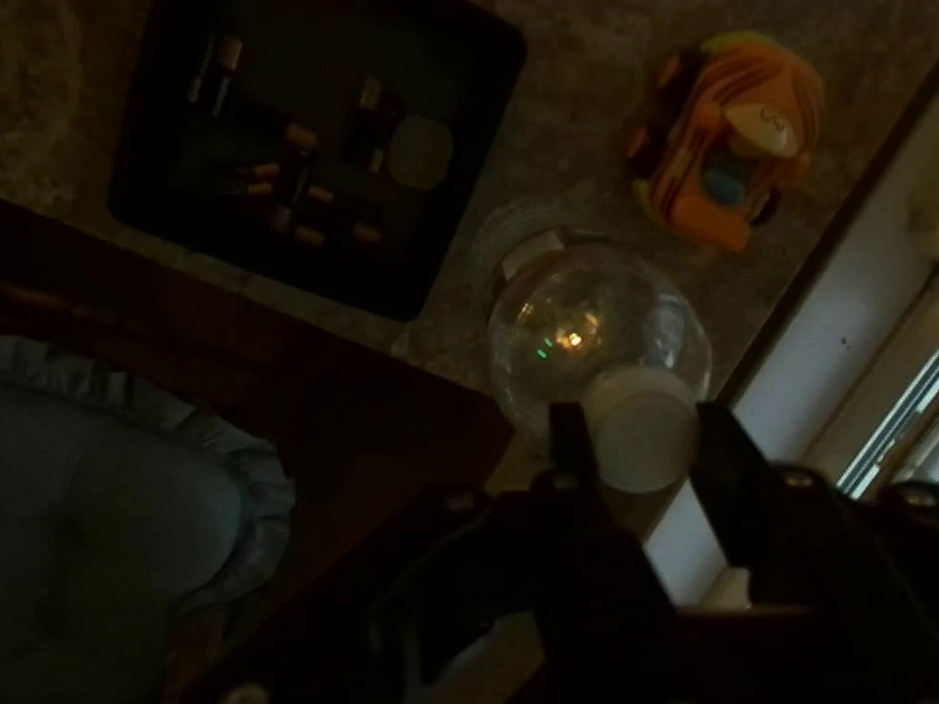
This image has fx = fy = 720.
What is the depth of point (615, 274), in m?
0.21
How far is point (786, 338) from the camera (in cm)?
56.7
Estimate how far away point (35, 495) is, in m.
0.60
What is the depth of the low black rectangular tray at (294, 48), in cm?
35.0
